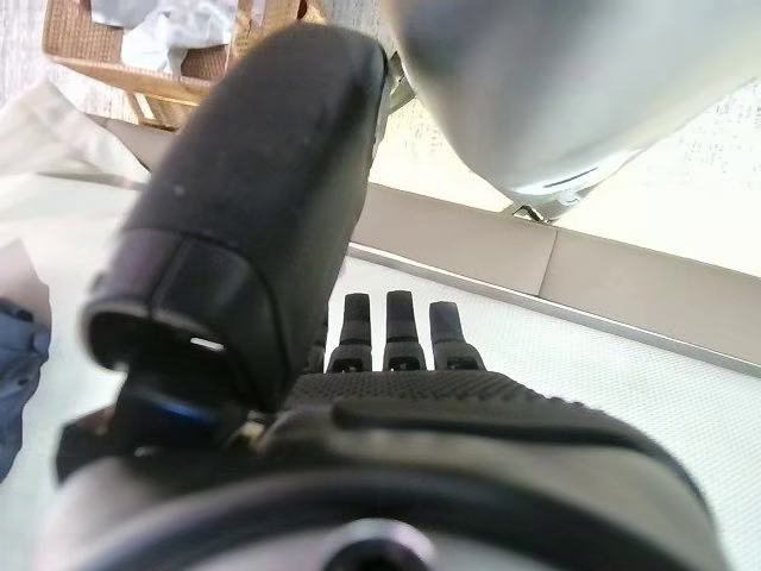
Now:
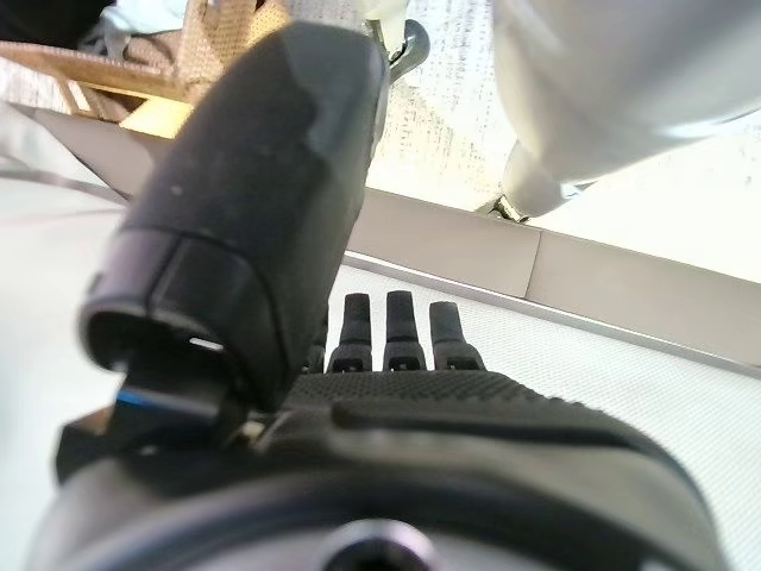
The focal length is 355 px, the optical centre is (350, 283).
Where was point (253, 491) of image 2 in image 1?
on the gripper
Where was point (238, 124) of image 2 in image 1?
on the gripper
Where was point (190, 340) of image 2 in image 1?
on the gripper
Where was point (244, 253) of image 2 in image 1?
on the gripper
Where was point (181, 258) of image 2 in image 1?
on the gripper
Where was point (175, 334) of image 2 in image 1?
on the gripper
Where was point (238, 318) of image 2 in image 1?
on the gripper
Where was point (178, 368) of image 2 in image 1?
on the gripper
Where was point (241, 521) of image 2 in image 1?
on the gripper
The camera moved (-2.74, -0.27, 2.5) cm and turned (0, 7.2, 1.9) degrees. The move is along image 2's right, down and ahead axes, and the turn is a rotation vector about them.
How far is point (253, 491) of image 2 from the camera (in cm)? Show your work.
Match in image 1: it moves with the camera, so can't triangulate
Depth by eye ~ 4.8 cm
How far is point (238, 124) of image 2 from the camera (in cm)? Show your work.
Match in image 1: it moves with the camera, so can't triangulate
Depth by eye ~ 6.3 cm
